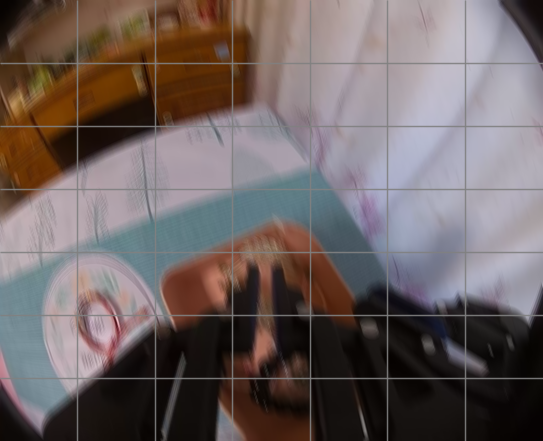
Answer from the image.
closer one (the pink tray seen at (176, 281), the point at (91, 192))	pink tray seen at (176, 281)
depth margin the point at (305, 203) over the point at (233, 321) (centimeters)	16.7
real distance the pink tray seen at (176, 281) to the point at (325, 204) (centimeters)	18.2
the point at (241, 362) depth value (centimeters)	14.9
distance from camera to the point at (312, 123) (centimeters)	53.2
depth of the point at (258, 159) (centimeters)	26.9
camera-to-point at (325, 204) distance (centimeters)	24.3
